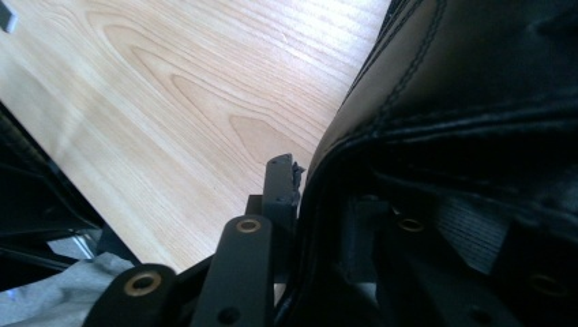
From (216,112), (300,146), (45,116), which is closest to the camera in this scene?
(300,146)

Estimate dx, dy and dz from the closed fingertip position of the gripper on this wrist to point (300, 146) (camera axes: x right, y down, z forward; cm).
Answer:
(-0.2, -1.6, 5.3)

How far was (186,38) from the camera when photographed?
0.202 meters

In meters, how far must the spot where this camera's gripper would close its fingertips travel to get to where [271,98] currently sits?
0.078

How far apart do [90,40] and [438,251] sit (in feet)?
0.966

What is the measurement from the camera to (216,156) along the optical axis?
18.9 centimetres

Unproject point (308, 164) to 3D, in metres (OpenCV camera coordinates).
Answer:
(0.011, 0.001, 0.163)

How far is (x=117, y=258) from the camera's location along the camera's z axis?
26.0 centimetres

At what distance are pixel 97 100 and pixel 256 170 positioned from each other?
0.528 feet

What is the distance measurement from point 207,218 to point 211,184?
0.073 feet

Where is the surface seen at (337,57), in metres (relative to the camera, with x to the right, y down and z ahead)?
(0.026, -0.056, 0.158)

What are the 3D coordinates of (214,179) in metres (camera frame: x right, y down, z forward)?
(-0.047, 0.010, 0.189)

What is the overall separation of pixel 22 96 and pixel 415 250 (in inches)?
14.64

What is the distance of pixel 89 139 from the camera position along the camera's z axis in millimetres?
243

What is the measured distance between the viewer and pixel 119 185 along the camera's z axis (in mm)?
227

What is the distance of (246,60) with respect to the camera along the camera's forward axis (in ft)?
0.596

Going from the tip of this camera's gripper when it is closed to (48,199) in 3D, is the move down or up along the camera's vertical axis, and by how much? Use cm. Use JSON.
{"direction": "down", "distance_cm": 3.4}

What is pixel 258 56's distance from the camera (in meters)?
0.178

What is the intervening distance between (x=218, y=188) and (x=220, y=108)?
51mm

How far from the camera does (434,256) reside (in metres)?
0.064

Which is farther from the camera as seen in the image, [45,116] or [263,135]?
[45,116]

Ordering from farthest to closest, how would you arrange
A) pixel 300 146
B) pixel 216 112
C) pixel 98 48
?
pixel 98 48, pixel 216 112, pixel 300 146

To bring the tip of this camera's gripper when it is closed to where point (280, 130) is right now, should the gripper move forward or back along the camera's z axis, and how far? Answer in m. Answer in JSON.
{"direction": "forward", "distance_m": 0.059}

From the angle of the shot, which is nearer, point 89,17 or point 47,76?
point 89,17

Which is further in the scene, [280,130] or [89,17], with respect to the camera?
[89,17]

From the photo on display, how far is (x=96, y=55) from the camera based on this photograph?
0.242 metres

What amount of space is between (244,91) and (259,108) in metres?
0.015
